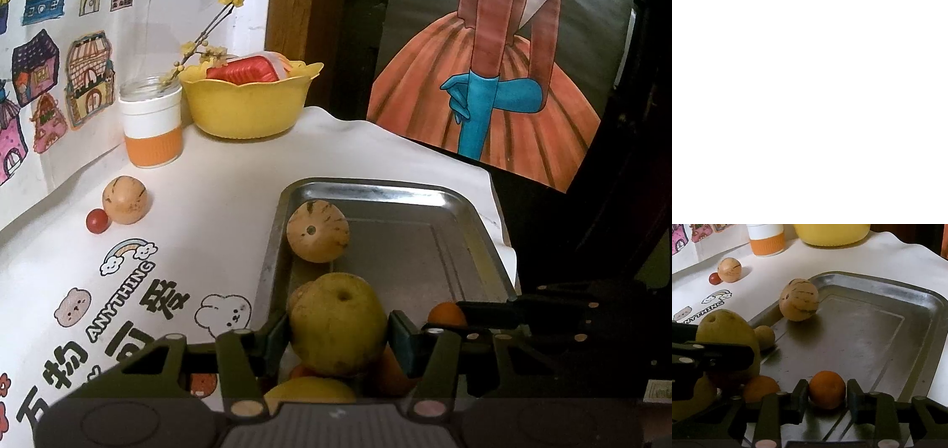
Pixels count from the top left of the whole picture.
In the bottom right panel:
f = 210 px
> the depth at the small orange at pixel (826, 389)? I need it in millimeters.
134
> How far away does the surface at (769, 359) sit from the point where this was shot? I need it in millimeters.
214
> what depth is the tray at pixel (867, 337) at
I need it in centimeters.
21.3
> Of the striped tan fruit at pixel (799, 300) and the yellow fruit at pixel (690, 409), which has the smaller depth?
yellow fruit
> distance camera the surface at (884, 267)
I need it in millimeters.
339
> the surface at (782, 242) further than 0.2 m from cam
yes
